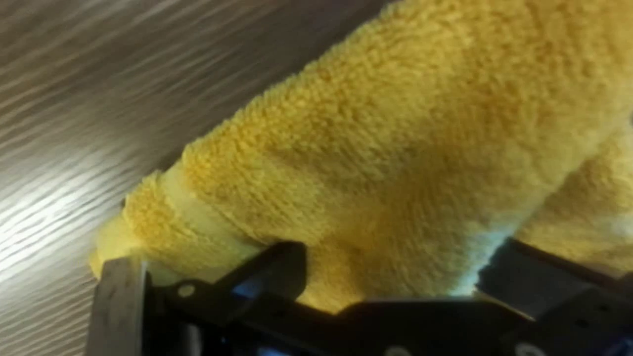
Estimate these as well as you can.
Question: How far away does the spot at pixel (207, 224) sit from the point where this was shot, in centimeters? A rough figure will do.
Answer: Approx. 13 centimeters.

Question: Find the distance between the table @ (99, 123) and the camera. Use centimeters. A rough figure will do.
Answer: Approx. 11 centimeters.

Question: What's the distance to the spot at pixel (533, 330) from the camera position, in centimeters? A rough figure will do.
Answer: Approx. 7 centimeters.

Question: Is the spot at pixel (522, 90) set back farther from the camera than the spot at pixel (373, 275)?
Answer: No.

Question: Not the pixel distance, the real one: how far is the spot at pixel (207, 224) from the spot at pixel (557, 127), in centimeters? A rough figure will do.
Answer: Approx. 12 centimeters.

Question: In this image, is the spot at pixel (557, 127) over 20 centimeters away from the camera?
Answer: No.

